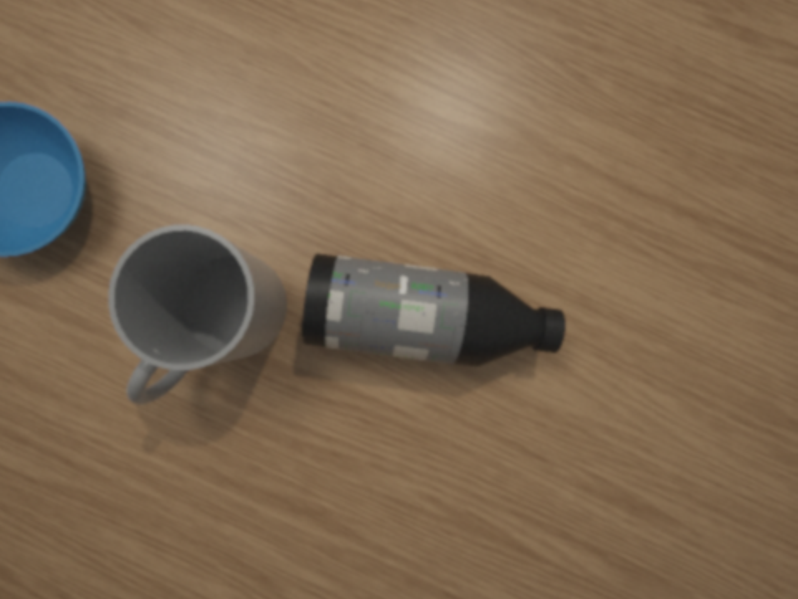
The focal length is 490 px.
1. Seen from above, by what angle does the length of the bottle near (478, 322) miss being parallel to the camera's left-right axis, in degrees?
about 7 degrees
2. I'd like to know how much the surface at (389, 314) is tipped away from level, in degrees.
about 8 degrees
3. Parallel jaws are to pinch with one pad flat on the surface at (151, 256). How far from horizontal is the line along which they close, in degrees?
about 0 degrees
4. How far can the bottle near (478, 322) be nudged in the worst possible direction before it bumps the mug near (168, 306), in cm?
about 2 cm
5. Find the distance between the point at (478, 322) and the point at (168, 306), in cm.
about 21 cm
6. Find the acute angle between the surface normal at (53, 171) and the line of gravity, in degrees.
about 1 degree
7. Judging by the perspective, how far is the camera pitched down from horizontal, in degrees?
about 86 degrees
